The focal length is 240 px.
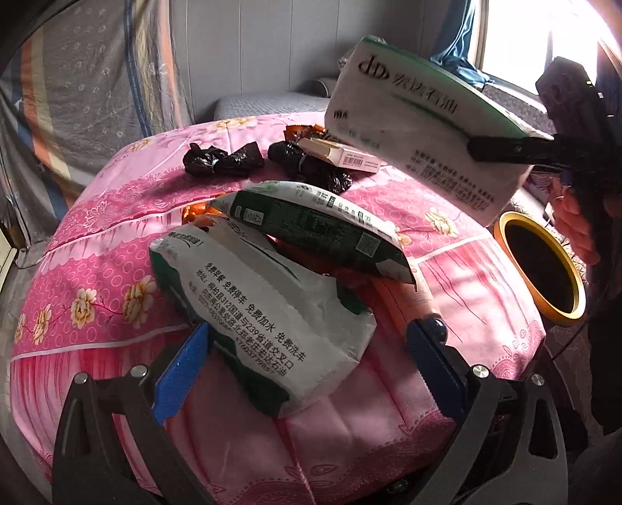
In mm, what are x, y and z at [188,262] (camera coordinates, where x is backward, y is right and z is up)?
(-126, -71, -6)

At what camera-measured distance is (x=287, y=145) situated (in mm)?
335

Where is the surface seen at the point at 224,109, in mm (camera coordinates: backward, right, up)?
(-1140, -504, 831)

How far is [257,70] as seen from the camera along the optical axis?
1.434 metres

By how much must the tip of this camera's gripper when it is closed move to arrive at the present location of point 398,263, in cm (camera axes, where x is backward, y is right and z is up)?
(-0.9, 5.4, 2.8)

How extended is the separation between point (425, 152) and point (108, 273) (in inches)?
12.64

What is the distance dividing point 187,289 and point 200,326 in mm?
26

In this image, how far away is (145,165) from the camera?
14.64 inches

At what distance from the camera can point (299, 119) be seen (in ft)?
1.766

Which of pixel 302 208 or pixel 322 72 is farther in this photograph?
pixel 322 72

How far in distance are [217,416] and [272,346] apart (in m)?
0.082

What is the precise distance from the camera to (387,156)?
0.157 metres

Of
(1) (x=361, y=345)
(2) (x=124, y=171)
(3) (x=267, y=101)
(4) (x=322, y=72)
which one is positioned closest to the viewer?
(1) (x=361, y=345)

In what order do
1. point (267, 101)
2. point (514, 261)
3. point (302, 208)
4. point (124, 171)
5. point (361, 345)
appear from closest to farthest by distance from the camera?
point (361, 345) < point (302, 208) < point (514, 261) < point (124, 171) < point (267, 101)

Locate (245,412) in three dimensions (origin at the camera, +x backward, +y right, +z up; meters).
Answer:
(-0.124, -0.042, -0.102)

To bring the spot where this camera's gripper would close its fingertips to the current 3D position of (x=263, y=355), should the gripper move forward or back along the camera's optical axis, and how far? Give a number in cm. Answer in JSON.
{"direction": "back", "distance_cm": 3.5}

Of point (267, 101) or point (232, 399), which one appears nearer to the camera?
point (232, 399)

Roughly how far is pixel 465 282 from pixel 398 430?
0.154m

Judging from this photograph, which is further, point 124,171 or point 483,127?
point 124,171

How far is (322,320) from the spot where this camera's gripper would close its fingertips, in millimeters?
19

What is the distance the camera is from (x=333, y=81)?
4.954 ft

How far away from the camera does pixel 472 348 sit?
0.502ft

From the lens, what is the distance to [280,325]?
0.104 metres

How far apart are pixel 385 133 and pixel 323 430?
203 millimetres

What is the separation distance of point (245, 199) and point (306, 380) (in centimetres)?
12.0

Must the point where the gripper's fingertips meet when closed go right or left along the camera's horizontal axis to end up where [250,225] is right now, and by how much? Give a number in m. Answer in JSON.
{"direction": "left", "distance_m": 0.041}

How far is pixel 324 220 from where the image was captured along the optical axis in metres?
0.146
